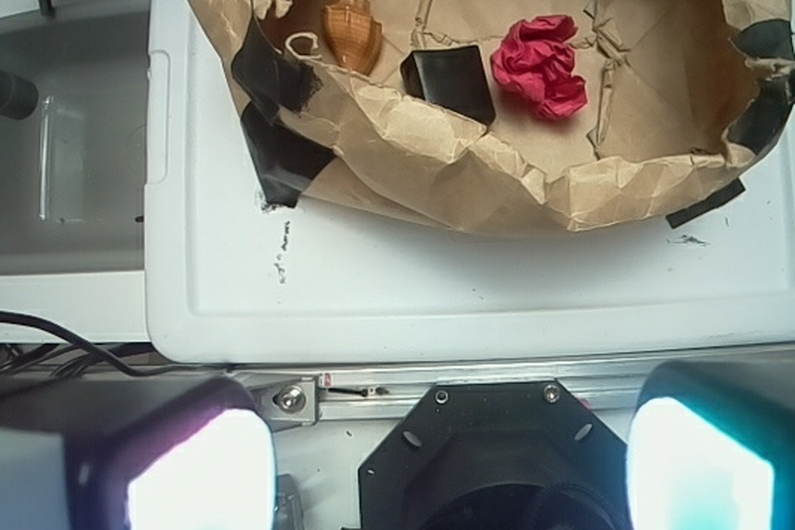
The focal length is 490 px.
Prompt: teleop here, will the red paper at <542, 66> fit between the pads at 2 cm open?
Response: no

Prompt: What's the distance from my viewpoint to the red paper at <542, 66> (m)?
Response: 0.263 m

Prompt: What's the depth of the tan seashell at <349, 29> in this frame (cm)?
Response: 27.8 cm

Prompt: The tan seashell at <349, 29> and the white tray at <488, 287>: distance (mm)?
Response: 167 mm

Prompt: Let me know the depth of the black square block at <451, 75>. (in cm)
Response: 27.2 cm

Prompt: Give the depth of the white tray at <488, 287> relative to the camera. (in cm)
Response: 28.4 cm

